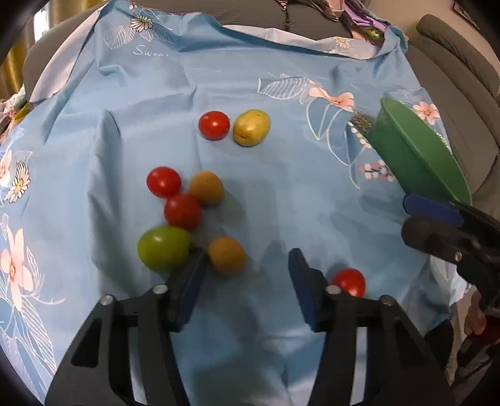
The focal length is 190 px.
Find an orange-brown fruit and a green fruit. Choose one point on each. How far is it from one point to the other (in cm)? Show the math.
Orange-brown fruit: at (227, 255), depth ≈ 11.6 cm
Green fruit: at (164, 248), depth ≈ 10.3 cm
Offset across the image ≈ 3.7 cm
Depth offset = 11.6 - 10.3 = 1.3 cm
Straight-line distance = √(offset across the image² + depth offset²) = √(3.7² + 1.3²) = 3.9 cm
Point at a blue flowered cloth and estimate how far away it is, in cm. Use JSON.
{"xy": [281, 194], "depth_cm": 17.0}
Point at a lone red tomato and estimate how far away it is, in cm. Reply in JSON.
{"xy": [349, 282], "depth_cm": 11.7}
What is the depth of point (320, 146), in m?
0.21
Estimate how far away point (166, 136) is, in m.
0.18
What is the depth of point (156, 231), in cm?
10.9
